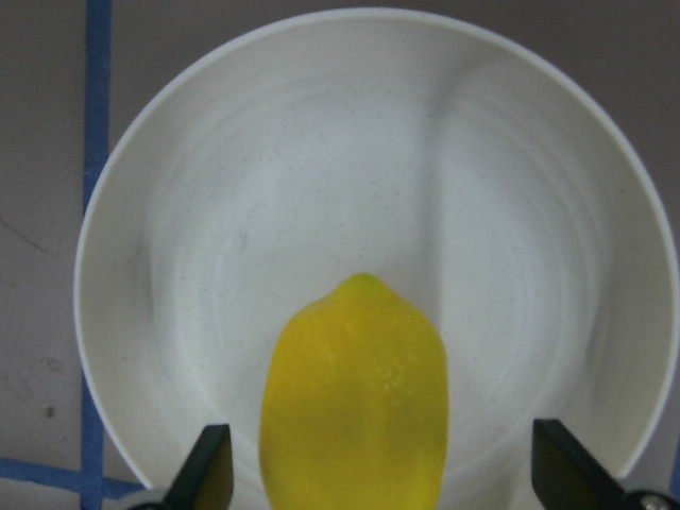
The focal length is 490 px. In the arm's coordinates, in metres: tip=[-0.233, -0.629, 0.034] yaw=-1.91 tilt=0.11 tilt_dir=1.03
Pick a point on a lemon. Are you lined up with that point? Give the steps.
Lemon: pixel (357, 392)
Spot straight below the gripper: (378, 432)
Error right in the image ~ -0.004 m
Error up in the image ~ 0.023 m
Image right, in the arm's axes = (cos(yaw), sin(yaw)) = (cos(-1.91), sin(-1.91)) = (-0.333, -0.943)
Image up, in the arm's axes = (-sin(yaw), cos(yaw)) = (0.943, -0.333)
Move = error right * image right + error up * image up = -0.004 * (-0.333, -0.943) + 0.023 * (0.943, -0.333) = (0.023, -0.004) m
New position = tip + move = (-0.233, -0.629) + (0.023, -0.004) = (-0.210, -0.633) m
Distance to move = sqrt(0.023**2 + (-0.004)**2) = 0.023 m
Lined up (within 0.02 m)? 0.023 >= 0.02, so no
